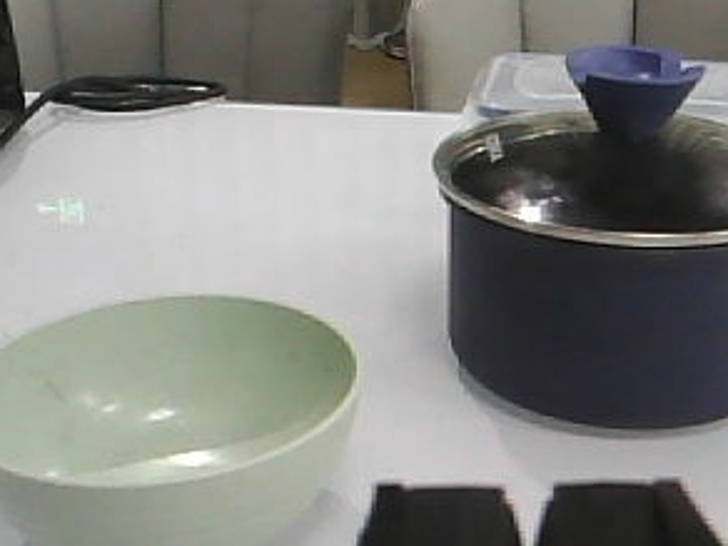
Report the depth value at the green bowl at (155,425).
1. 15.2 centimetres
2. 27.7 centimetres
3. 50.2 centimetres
3

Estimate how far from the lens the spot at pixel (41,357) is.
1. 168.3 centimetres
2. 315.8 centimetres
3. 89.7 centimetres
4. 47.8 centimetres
4

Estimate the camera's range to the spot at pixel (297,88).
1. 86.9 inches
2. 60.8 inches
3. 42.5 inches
2

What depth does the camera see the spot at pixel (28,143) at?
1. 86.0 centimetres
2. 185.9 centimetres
1

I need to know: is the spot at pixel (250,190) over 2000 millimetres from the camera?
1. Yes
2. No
2

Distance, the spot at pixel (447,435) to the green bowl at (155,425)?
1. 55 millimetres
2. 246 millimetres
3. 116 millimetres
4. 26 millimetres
3

